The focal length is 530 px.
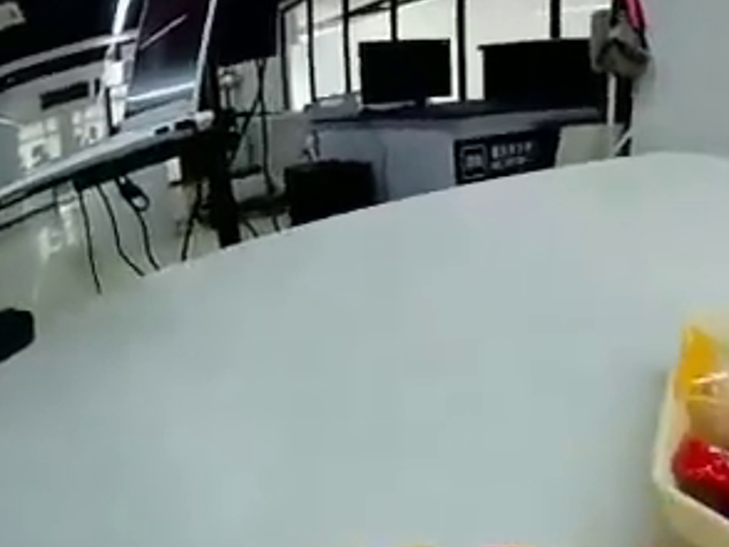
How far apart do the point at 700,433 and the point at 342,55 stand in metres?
5.482

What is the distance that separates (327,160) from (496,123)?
93.5cm

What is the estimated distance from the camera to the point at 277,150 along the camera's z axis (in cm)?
469.2

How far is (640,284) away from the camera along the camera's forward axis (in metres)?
0.308

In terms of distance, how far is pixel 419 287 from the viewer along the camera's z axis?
355 mm

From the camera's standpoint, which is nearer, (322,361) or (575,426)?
(575,426)

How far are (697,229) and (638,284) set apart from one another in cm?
16.7

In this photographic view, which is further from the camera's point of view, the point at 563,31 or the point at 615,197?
the point at 563,31

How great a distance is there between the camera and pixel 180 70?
57.3 cm

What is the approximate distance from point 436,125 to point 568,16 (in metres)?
1.921

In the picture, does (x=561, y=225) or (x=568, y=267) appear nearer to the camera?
(x=568, y=267)

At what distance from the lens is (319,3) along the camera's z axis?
17.031 feet

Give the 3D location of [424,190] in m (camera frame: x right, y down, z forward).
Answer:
(0.249, -0.359, 2.241)

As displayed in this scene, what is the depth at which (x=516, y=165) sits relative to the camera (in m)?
2.197

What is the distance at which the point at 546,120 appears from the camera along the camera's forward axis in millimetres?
2212

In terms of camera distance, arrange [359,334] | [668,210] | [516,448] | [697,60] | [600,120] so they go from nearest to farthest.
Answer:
[516,448]
[359,334]
[668,210]
[697,60]
[600,120]

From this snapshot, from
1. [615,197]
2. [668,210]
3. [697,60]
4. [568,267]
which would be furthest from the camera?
[697,60]

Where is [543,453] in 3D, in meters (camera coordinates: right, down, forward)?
(0.065, 0.068, 0.179)

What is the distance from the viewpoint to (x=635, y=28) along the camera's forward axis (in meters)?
2.055

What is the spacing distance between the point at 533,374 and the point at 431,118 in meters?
2.089

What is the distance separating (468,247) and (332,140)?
2446 mm

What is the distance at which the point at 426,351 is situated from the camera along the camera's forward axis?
0.270m

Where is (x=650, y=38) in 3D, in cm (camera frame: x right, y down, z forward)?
(128.3, -118.8, 207.7)
